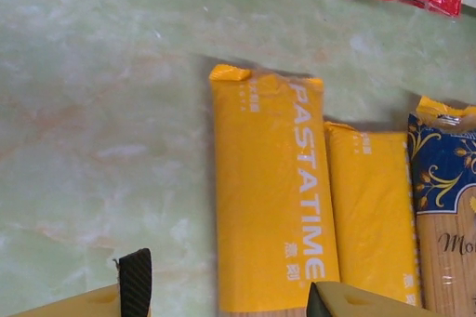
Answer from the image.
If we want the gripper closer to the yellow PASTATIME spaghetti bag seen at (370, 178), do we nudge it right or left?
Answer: right
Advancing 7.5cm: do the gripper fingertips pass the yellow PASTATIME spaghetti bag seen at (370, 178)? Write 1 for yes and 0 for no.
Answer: 0
